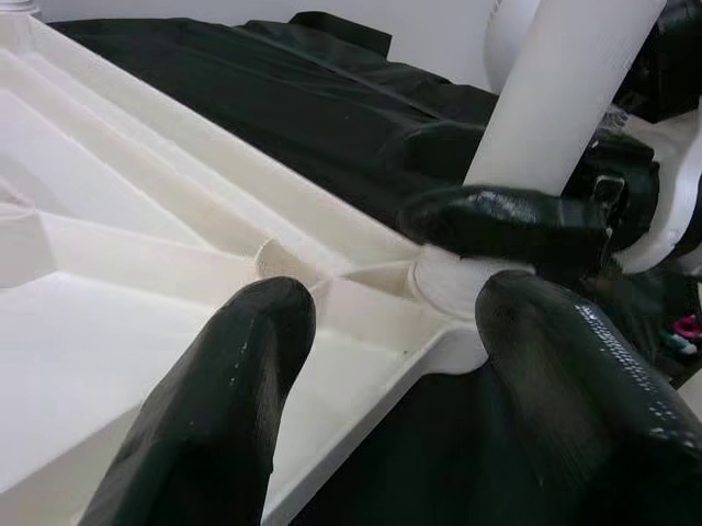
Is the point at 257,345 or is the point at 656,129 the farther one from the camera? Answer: The point at 656,129, by depth.
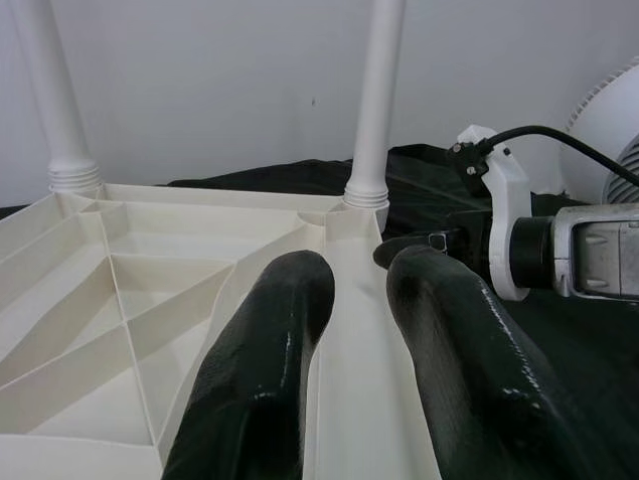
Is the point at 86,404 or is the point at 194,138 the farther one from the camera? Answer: The point at 194,138, by depth.
